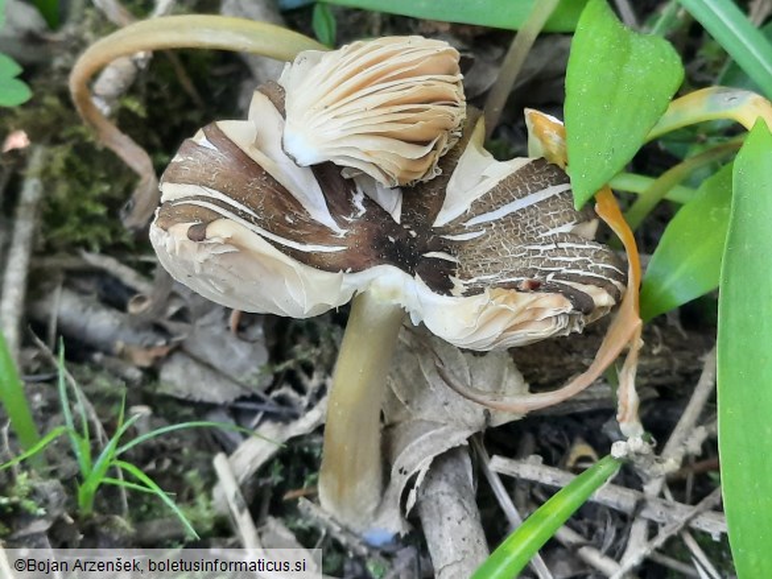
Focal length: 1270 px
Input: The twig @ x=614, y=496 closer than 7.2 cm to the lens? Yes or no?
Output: no
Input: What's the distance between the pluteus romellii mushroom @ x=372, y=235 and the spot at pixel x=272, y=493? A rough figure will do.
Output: 4 cm or so.
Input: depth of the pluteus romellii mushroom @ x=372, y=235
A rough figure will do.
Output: About 16 cm from the camera.
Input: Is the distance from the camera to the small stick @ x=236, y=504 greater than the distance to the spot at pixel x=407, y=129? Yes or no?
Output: yes
